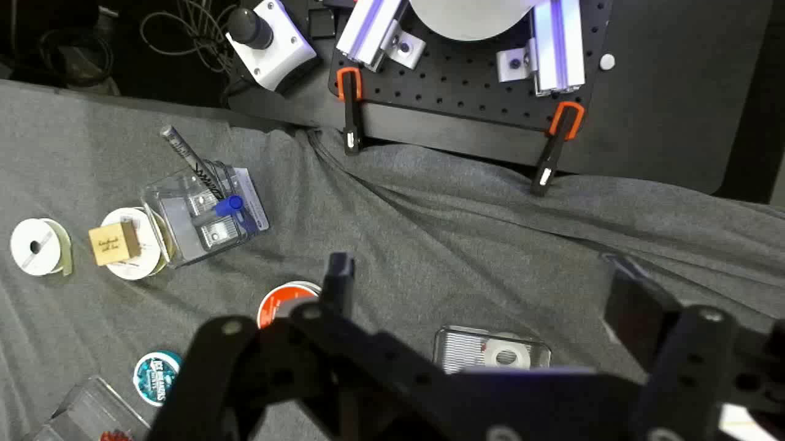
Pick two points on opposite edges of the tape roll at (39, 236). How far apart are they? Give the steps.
True span ≈ 8.1 cm
Opposite edges: (40, 219), (41, 275)
Apparent span = √((41 - 40)² + (275 - 219)²) = 56 px
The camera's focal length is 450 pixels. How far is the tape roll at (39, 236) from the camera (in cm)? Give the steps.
Depth = focal length × true span / apparent span = 450 × 8.1 / 56 = 65.1 cm
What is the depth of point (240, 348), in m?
0.098
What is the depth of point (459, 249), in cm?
55.6
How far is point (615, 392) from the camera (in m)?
0.091
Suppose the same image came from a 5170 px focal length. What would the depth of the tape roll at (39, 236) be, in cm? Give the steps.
Depth = focal length × true span / apparent span = 5170 × 8.1 / 56 = 747.8 cm
